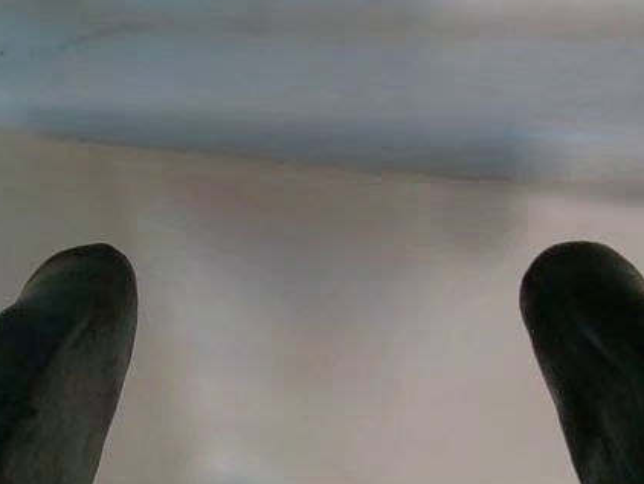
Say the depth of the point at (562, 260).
approximately 9.2 cm
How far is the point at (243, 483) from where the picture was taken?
approximately 22.3 cm
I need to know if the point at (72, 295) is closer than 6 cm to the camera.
no
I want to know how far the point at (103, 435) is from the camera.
approximately 8.1 cm
